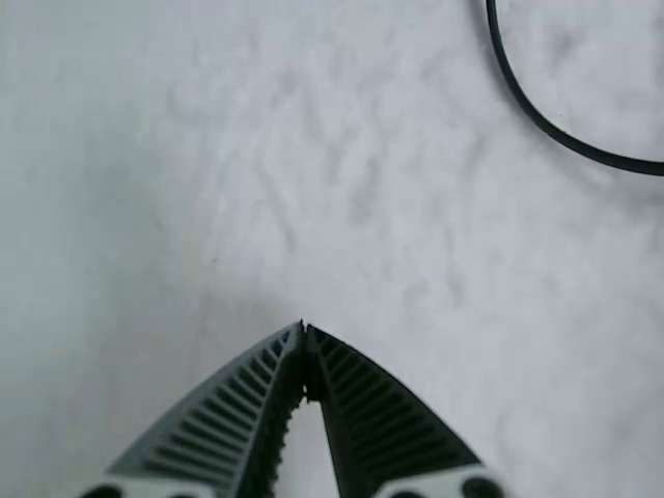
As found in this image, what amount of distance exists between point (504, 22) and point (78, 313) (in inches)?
6.50

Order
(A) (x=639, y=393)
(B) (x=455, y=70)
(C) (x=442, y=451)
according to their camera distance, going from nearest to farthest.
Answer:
(C) (x=442, y=451)
(A) (x=639, y=393)
(B) (x=455, y=70)

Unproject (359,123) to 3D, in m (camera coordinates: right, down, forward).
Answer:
(0.012, -0.039, 0.152)

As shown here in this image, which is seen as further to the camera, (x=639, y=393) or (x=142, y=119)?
(x=142, y=119)

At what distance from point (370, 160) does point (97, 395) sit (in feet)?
0.36

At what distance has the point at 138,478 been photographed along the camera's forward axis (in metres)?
0.08

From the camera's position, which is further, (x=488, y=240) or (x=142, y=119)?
(x=142, y=119)

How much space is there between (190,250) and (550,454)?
119 mm

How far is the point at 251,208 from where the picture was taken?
0.15m

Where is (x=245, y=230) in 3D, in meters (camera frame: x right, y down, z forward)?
(-0.024, -0.004, 0.149)

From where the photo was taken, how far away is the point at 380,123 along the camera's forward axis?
151mm

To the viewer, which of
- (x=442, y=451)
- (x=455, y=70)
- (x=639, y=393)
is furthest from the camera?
(x=455, y=70)

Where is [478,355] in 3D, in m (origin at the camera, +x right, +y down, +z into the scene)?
(0.045, 0.032, 0.134)

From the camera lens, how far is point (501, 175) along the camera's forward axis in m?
0.14

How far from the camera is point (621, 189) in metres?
0.14

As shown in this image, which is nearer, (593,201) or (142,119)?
(593,201)

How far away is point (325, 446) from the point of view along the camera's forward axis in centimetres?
13.2

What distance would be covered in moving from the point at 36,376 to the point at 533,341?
149 mm

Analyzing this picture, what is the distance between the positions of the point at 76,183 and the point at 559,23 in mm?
166

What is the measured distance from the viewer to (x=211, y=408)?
9.2 cm

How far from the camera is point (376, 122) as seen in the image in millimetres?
152

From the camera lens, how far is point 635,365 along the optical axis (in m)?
0.13

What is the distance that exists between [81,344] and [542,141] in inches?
6.09
